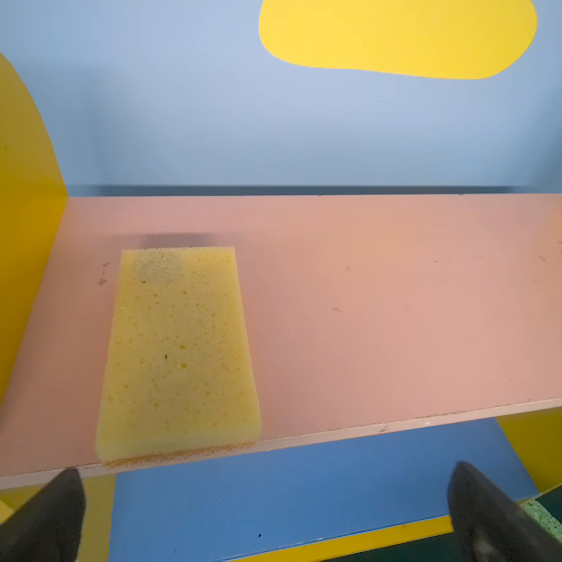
[request] If this photo were rotated 180 degrees, would the yellow sponge at <181, 396> end up left of centre?
(A) yes (B) no
[reply] B
[request] Measuring x from the photo's centre, increasing to the right, is the yellow sponge at <181, 396>'s horizontal error negative or positive?
(A) positive (B) negative
[reply] B
